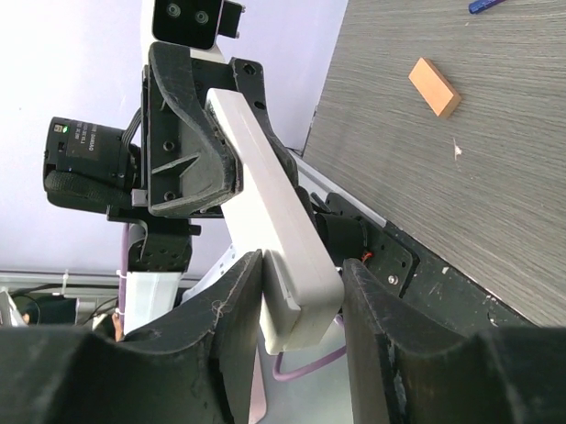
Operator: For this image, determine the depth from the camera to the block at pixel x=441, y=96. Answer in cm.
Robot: 39.2 cm
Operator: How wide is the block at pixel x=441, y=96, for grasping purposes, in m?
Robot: 0.028 m
